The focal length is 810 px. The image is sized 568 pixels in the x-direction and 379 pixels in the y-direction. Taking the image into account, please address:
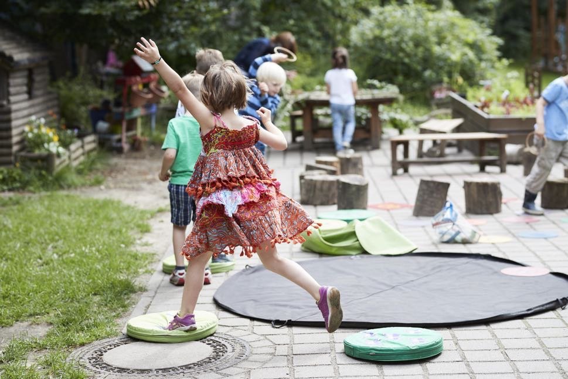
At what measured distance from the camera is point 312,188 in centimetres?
880

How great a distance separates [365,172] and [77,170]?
13.3ft

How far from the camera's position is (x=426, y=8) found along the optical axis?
65.0 ft

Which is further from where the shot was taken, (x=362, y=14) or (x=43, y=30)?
(x=362, y=14)

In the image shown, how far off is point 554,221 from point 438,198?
1127 mm

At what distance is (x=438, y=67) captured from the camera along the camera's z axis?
18359 mm

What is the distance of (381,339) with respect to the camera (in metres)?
4.33

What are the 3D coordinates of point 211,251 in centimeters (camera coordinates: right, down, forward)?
(-41, 35, 455)

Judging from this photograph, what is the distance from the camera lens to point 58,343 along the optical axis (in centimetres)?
466

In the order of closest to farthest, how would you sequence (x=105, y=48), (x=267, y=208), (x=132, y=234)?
(x=267, y=208) < (x=132, y=234) < (x=105, y=48)

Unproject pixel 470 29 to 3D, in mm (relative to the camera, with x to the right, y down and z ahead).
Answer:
(4533, -3872, 19578)

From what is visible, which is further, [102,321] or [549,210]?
[549,210]

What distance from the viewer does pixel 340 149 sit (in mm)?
12719

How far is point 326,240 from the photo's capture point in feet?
22.1

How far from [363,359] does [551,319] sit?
1.31 m

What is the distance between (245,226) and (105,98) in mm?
10092

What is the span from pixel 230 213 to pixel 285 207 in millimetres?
389

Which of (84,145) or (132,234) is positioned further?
(84,145)

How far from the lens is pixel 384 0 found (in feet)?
82.1

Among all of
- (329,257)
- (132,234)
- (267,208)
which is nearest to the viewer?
(267,208)

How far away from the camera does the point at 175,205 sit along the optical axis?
18.8 ft

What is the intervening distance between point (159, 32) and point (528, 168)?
5.99 m

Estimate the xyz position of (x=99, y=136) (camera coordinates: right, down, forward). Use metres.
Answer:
(-3.09, -0.88, 13.54)
